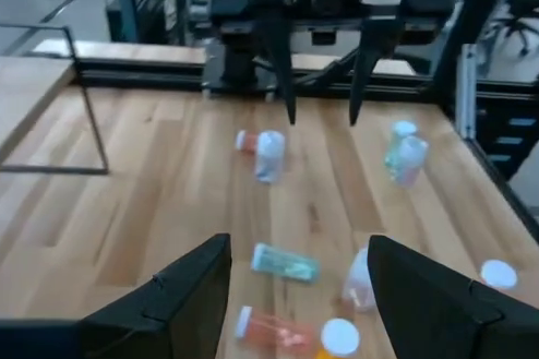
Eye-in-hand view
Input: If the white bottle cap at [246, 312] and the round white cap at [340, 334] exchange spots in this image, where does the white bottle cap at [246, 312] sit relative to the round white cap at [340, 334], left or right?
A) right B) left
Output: A)
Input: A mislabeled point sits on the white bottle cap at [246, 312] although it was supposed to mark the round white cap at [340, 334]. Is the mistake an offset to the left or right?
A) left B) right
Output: A)
